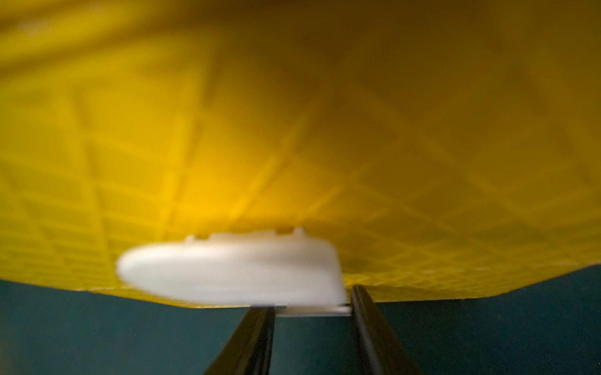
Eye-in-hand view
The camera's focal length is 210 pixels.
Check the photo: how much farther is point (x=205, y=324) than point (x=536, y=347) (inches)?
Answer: 1.4
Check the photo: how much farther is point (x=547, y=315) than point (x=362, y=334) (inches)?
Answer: 1.5
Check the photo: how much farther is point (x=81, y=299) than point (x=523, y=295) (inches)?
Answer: 2.1
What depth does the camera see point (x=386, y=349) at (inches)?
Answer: 2.4
